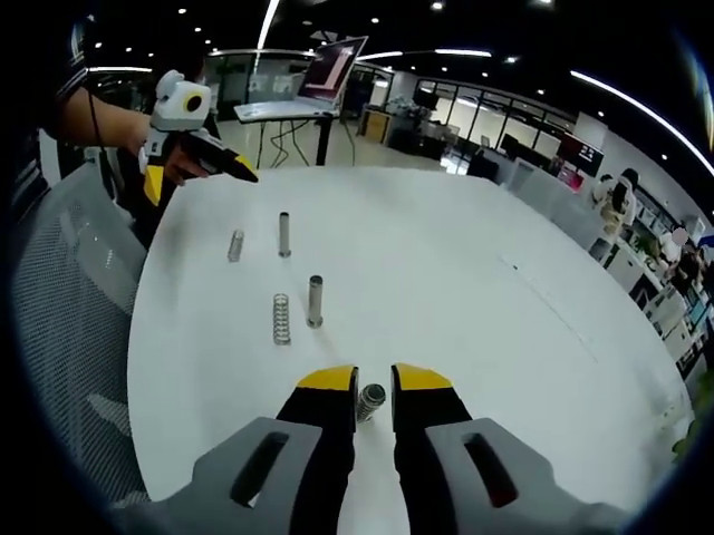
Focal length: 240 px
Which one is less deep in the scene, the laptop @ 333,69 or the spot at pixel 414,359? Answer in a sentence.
Of the laptop @ 333,69 and the spot at pixel 414,359, the lower depth value goes to the spot at pixel 414,359.
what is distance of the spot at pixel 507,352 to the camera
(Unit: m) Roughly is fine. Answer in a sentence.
The spot at pixel 507,352 is at a depth of 0.23 metres.
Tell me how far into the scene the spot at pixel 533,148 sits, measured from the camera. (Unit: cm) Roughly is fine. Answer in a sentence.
The spot at pixel 533,148 sits 361 centimetres from the camera.
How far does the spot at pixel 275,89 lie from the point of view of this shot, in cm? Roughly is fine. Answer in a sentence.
Along the camera's viewing axis, the spot at pixel 275,89 is 389 centimetres out.
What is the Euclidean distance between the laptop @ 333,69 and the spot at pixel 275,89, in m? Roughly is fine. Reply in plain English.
Straight-line distance, the laptop @ 333,69 to the spot at pixel 275,89: 5.09 metres.
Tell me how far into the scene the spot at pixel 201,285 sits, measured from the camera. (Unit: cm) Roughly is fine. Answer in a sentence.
The distance from the camera to the spot at pixel 201,285 is 23 centimetres.
